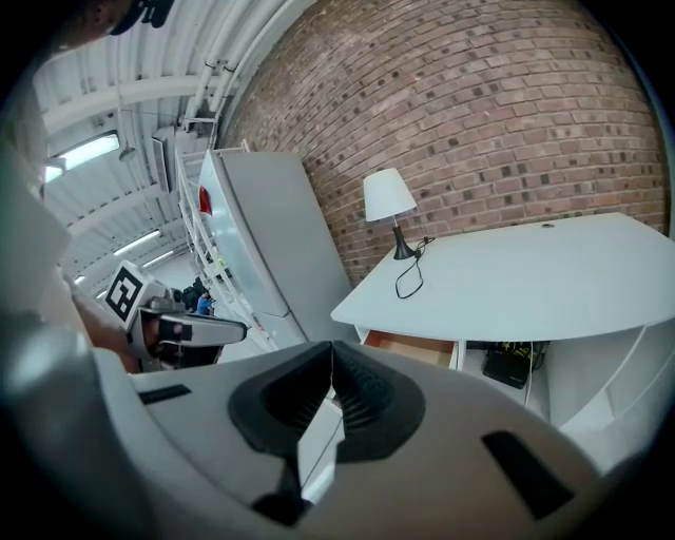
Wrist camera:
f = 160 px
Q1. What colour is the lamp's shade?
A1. White

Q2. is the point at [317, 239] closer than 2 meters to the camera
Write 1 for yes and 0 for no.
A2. 1

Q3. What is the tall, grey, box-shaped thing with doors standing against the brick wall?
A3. It looks like a refrigerator.

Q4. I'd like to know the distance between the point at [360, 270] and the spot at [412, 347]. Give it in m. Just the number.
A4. 0.692

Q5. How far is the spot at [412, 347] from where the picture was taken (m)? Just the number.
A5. 0.495

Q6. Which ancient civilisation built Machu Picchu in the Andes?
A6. The Inca civilisation built Machu Picchu.

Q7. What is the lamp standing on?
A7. The lamp is standing on the desk.

